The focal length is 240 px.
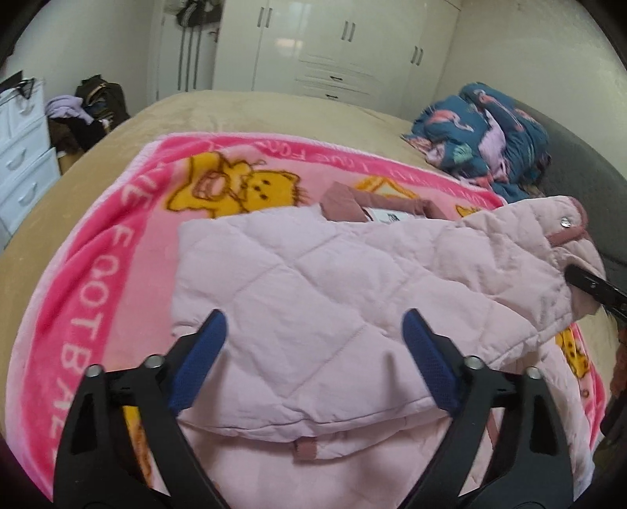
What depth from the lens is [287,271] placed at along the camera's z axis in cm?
18.0

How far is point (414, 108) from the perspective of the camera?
227.9cm

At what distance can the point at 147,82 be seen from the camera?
190.6 cm

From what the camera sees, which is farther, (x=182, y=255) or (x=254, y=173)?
(x=254, y=173)

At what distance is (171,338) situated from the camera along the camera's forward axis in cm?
18.4

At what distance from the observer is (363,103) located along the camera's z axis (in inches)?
86.87

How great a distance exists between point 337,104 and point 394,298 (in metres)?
1.456

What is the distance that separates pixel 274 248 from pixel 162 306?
0.434ft

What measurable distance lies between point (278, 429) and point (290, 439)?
0.037 feet

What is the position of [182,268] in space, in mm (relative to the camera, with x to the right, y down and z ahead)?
(-105, 15, 173)

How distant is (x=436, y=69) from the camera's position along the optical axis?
6.243 feet

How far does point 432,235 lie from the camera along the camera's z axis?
0.698 feet

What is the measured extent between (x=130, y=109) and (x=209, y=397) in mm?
3069

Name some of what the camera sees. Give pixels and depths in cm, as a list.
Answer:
- pink cartoon blanket [118,243]: 23.1 cm
- tan bed [235,114]: 75.4 cm

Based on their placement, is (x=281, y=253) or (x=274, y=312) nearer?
(x=274, y=312)

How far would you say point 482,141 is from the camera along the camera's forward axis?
73.8 centimetres

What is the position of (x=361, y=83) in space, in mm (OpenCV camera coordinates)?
(503, -1715, 2041)

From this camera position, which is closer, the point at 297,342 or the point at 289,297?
the point at 297,342
